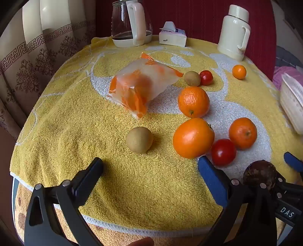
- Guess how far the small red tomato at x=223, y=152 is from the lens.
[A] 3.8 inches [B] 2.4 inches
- A
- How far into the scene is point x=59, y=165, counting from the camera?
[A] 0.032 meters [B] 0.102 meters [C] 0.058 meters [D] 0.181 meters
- B
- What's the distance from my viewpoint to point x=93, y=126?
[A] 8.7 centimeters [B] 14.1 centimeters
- B
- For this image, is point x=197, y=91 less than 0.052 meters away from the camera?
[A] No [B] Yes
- A
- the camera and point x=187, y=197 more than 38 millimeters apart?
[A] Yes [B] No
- A
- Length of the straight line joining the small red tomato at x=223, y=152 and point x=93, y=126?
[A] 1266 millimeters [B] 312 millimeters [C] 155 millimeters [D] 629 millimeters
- C
